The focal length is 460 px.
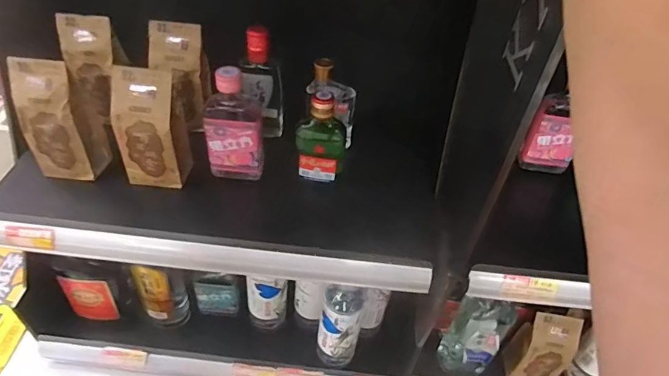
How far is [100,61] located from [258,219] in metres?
0.300

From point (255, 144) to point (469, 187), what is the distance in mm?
277

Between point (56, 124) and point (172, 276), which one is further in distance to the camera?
point (172, 276)

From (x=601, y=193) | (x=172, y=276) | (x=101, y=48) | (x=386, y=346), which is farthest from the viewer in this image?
(x=386, y=346)

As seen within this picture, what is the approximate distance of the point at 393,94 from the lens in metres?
0.629

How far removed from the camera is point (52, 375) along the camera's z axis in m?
0.692

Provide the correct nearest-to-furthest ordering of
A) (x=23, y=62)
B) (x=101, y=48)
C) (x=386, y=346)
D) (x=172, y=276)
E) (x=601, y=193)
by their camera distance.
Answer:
1. (x=601, y=193)
2. (x=23, y=62)
3. (x=101, y=48)
4. (x=172, y=276)
5. (x=386, y=346)

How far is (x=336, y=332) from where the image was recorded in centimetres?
65.2

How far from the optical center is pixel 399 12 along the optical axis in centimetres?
60.0

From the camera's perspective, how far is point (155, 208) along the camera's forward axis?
0.681 metres

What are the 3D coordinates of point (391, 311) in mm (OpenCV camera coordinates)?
(116, 253, 934)

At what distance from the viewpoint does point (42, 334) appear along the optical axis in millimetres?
687

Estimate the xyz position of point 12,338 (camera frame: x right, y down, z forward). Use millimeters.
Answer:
(-522, 244, 738)

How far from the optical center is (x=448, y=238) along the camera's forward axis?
603 mm

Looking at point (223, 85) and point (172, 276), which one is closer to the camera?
point (223, 85)

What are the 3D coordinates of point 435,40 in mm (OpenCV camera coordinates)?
(133, -195, 599)

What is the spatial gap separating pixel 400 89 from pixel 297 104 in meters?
0.150

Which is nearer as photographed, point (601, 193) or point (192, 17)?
point (601, 193)

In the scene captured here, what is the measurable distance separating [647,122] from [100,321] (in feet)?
2.550

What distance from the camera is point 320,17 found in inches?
24.14

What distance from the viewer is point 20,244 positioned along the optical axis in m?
0.513

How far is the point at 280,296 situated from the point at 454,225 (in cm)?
29.1

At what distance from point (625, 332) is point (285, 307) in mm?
641
